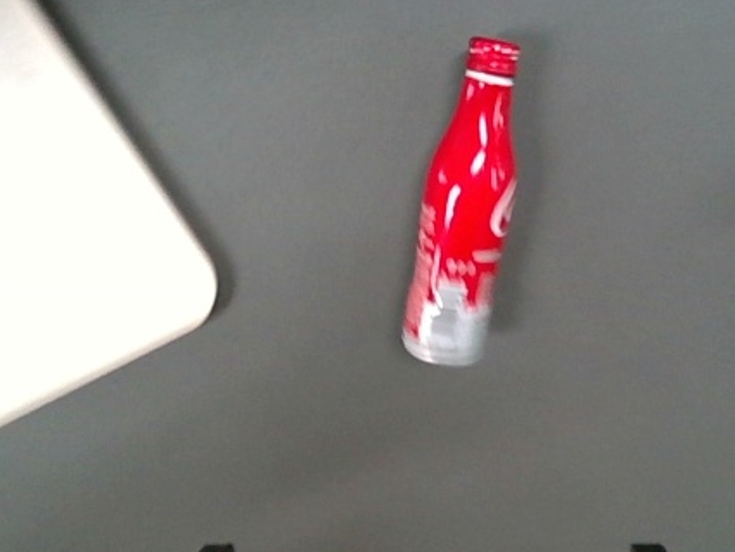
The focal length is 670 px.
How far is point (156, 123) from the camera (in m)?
0.393
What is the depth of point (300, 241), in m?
0.422
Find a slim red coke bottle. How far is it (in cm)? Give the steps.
Location: (469, 184)
Opposite edges: (438, 362), (497, 40)
Apparent span = sqrt((497 - 438)**2 + (362 - 40)**2) = 327 px
Real span ~ 18.9 cm
Distance from the camera = focal length * real span / apparent span = 670 * 18.9 / 327 = 38.7 cm
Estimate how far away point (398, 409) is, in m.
0.469
